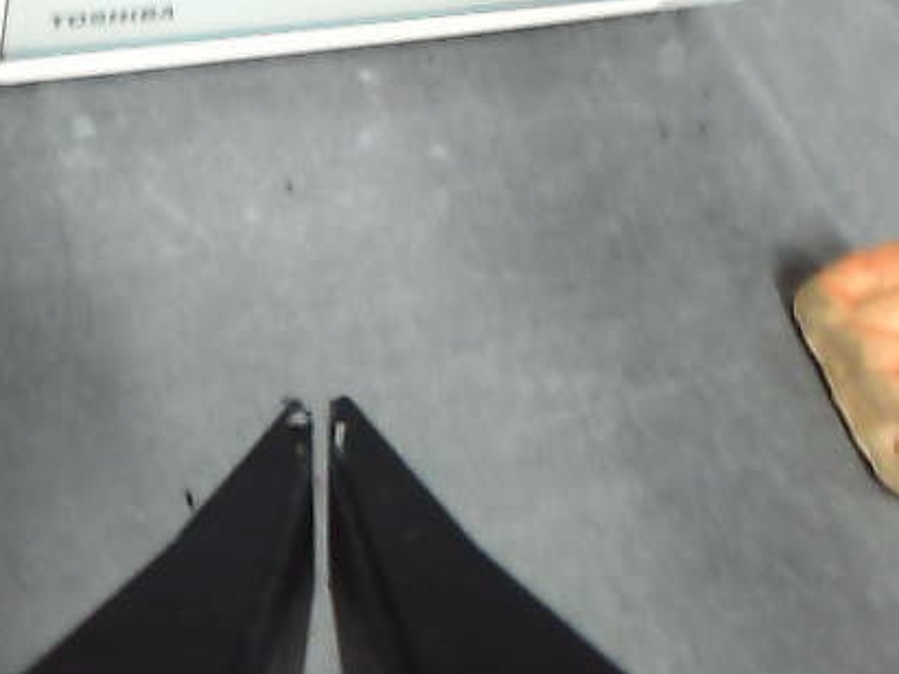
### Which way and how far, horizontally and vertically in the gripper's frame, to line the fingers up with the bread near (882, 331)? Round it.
You'd move 22 cm to the right and 12 cm down.

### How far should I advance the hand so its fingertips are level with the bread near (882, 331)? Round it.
24 cm forward.

